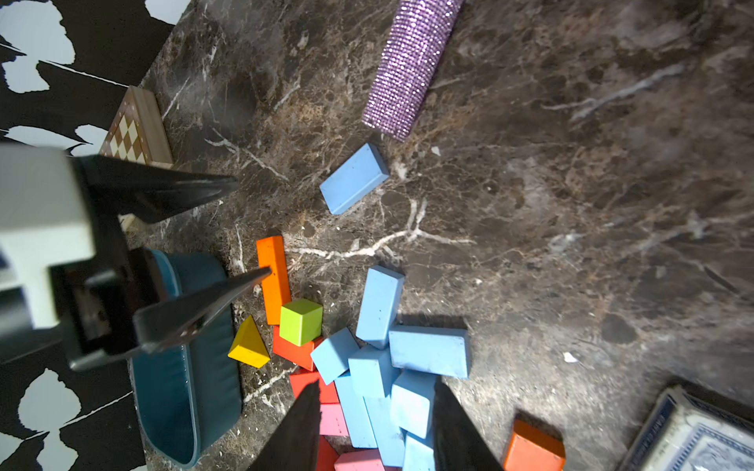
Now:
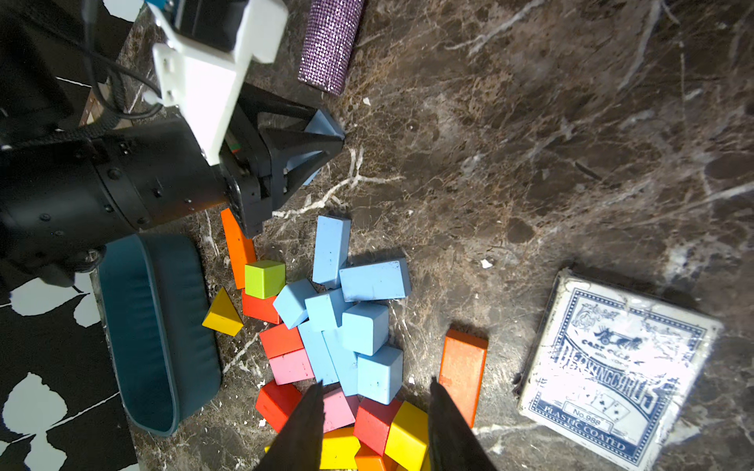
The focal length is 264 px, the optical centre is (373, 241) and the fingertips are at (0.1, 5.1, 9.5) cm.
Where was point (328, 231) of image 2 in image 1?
[380, 287]
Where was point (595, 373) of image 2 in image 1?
out of view
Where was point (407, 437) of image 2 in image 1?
out of view
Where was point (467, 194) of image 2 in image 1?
[554, 275]
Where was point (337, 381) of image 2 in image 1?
[376, 447]
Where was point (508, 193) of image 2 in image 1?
[608, 284]
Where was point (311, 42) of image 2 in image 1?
[380, 80]
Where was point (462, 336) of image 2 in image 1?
[533, 434]
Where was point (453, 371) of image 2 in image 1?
[519, 468]
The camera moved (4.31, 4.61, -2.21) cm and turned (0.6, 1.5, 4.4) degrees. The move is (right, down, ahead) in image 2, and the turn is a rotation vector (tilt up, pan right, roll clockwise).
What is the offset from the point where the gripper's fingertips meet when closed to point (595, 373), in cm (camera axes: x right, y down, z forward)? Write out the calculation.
Same point in image 1: out of view, so can't triangulate
Depth ≈ 15.2 cm
Right of the camera ≈ 12.8 cm
Down from the camera ≈ 7.1 cm
From the fingertips = (right, down, depth) − fingertips = (12.8, 7.1, 15.2) − (0.1, 5.1, 9.5) = (12.7, 2.0, 5.7) cm
Between the fingers? no
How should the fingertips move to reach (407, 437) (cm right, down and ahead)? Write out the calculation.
Same point in image 1: out of view, so can't triangulate
Depth ≈ 20.4 cm
Right of the camera ≈ 2.6 cm
Down from the camera ≈ 14.1 cm
From the fingertips = (right, down, depth) − fingertips = (2.6, 14.1, 20.4) − (0.1, 5.1, 9.5) = (2.5, 9.0, 10.9) cm
Between the fingers? no
